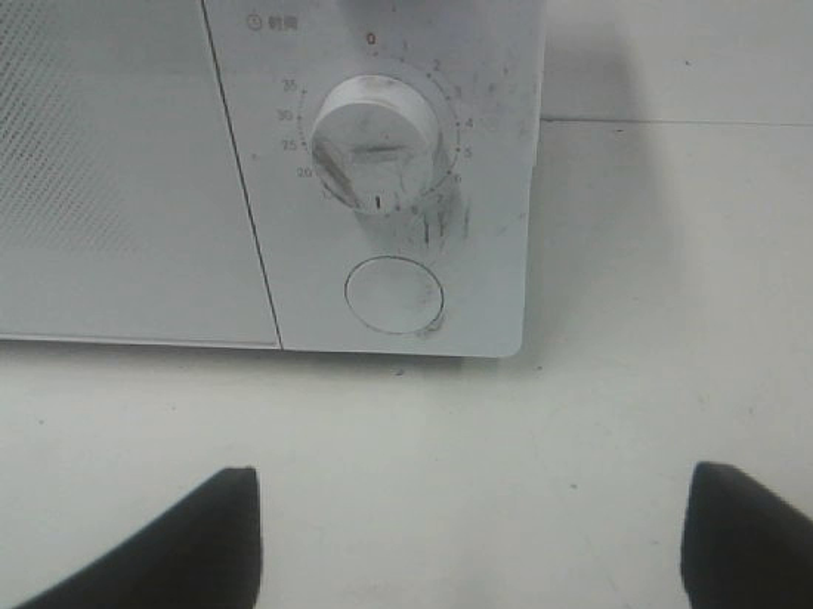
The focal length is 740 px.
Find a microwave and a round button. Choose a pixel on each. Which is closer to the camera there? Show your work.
Microwave: pixel (234, 173), depth ≈ 23.8 cm
Round button: pixel (395, 296), depth ≈ 26.5 cm
Compare the depths: 23.8 < 26.5
Answer: microwave
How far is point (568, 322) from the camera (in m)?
0.325
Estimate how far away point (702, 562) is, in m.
0.113
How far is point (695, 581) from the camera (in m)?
0.116
